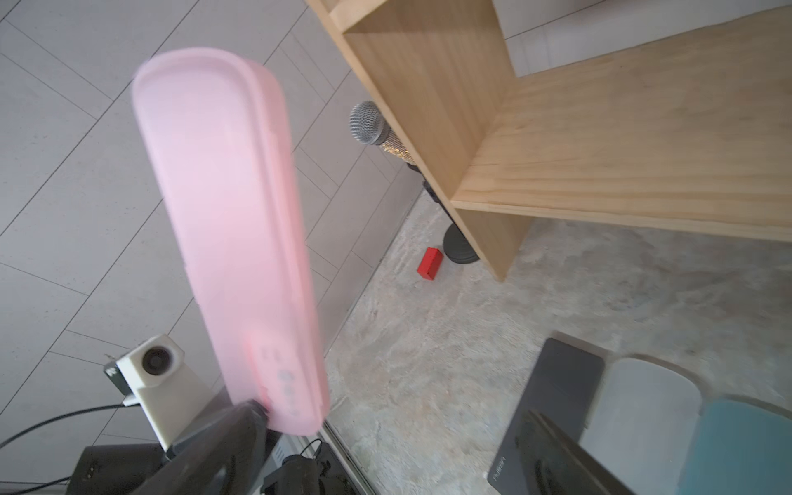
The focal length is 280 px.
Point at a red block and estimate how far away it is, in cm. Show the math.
Location: (433, 258)
Endpoints: (424, 277), (437, 249)
Apparent size = sqrt((437 - 424)^2 + (277 - 249)^2) = 31 px
True size: about 6.4 cm
Depth = focal length * true size / apparent size = 280 * 6.4 / 31 = 57.8 cm
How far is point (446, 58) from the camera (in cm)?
30.0
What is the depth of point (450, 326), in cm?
52.1
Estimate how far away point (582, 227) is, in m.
0.453
